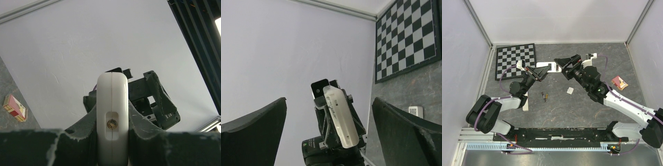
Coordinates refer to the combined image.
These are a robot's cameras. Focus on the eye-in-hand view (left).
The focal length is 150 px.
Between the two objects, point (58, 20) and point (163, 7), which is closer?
point (58, 20)

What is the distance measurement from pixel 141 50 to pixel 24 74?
2.036 feet

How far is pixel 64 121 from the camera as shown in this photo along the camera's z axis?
770mm

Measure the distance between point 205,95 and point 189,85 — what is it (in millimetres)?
126

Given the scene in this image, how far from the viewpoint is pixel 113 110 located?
74 millimetres

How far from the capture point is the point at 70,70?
2.546 ft

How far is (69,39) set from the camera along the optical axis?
30.49 inches

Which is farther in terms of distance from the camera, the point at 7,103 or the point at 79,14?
the point at 79,14

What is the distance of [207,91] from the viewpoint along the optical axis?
2.965 ft

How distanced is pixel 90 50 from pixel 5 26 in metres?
0.415

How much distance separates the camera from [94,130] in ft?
0.266

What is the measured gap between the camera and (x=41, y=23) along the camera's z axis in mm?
753

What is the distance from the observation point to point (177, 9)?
219.2 cm

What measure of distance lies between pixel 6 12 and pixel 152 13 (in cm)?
73.7

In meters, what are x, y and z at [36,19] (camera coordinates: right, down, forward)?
(-0.365, -0.316, 0.749)

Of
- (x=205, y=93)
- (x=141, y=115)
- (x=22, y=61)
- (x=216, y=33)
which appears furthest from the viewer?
(x=216, y=33)

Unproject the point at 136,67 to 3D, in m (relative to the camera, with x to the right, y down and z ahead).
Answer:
(0.142, -0.084, 0.829)

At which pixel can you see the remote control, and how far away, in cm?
(112,93), 7.6 cm
